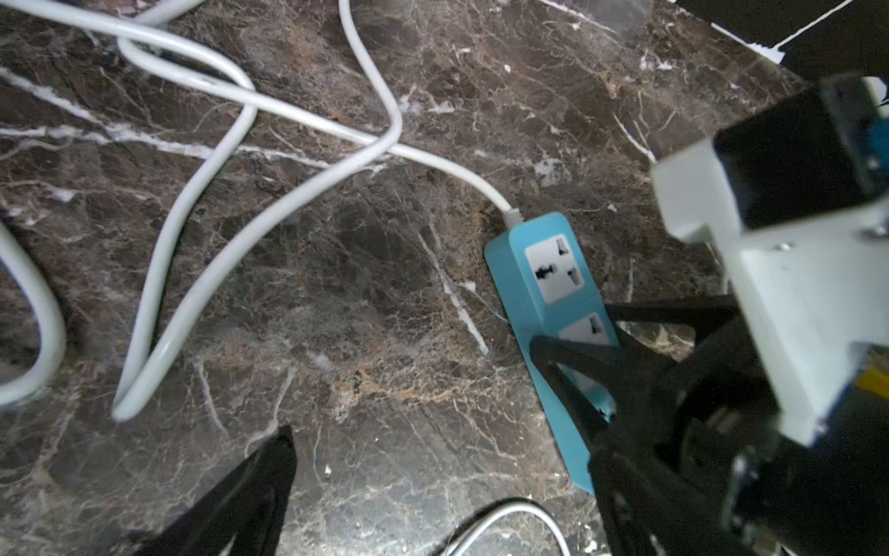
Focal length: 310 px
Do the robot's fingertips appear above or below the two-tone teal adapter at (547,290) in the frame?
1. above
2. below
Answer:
2
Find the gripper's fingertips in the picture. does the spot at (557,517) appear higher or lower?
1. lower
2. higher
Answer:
1
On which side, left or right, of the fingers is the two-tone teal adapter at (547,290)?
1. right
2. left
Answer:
1
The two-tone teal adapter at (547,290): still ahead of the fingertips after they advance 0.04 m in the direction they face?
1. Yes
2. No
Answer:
1
